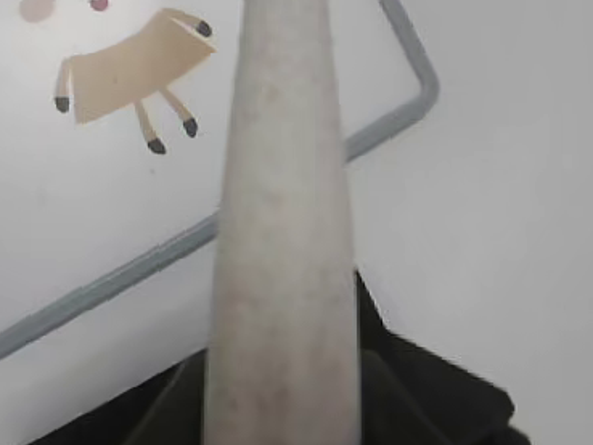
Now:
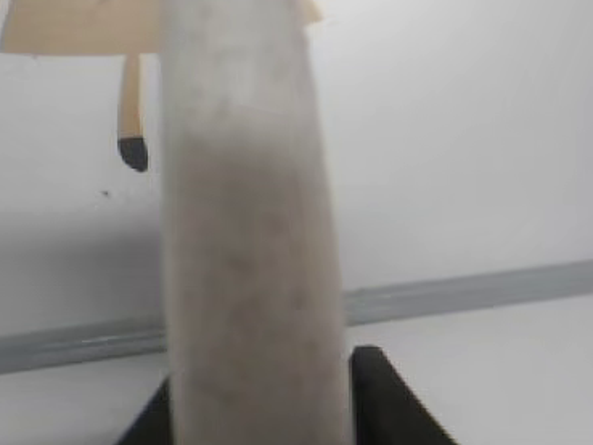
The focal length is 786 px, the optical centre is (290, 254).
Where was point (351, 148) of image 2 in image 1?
hidden
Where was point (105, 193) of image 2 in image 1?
[151, 171]
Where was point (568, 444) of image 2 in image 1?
[424, 211]
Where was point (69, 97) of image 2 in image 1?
[116, 132]
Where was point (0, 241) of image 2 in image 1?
[109, 215]
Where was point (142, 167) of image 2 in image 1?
[163, 152]
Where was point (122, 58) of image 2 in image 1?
[133, 104]
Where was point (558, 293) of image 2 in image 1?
[382, 135]
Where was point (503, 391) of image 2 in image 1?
[380, 196]
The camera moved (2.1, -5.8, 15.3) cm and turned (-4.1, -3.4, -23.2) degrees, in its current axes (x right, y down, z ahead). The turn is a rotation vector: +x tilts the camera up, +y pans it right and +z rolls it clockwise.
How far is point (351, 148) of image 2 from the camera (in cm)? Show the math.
Match in image 1: hidden, so can't triangulate
Depth by eye ≈ 15.8 cm
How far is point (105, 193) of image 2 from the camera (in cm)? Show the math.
Match in image 1: (151, 171)
Lens distortion: small
Corrected for the turn = (151, 171) rotated by (4.1, 3.4, 23.2) degrees = (251, 77)
Disparity in x = 251 - 105 = 146 px
Pixels from centre = 251 - 290 = -39 px
Depth = (focal length · move right - pixels from centre · move ahead) / disparity = (786 · 2.1 - (-39) · 15.3) / 146 = (1650.6 - (-596.7)) / 146 = 2247.3 / 146 = 15.4 cm
